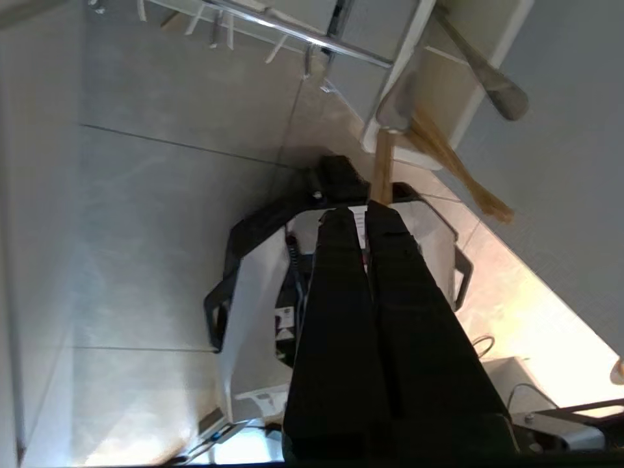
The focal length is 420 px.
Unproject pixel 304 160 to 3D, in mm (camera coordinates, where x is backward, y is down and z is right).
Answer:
(-953, -166, -18)

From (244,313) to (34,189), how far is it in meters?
0.419

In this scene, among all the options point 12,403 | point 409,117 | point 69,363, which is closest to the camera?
point 409,117

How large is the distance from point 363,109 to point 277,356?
0.718m

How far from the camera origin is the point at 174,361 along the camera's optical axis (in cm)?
123.8

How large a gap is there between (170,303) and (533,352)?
1316mm

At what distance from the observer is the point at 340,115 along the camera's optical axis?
0.912m

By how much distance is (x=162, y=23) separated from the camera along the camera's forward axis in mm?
738

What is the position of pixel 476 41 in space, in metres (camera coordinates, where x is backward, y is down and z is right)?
(-0.301, -0.139, 0.118)

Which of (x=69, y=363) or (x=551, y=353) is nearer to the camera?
(x=69, y=363)

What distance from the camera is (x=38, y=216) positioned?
61.4cm

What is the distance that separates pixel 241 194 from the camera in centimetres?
96.8

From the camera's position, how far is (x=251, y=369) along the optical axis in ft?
3.036

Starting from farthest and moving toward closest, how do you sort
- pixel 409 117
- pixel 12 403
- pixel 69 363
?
pixel 69 363, pixel 12 403, pixel 409 117

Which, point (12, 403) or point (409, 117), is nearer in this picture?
point (409, 117)

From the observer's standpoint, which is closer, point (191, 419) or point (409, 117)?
point (409, 117)

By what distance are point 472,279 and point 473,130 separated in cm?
104.5

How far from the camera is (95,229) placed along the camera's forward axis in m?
0.941

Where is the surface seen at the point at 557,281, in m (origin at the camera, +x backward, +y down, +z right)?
(-0.246, 0.028, 0.147)

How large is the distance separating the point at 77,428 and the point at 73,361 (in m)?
0.318

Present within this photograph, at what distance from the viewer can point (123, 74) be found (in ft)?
2.543

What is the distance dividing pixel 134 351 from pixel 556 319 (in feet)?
4.590

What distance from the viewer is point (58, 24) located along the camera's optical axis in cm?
56.9
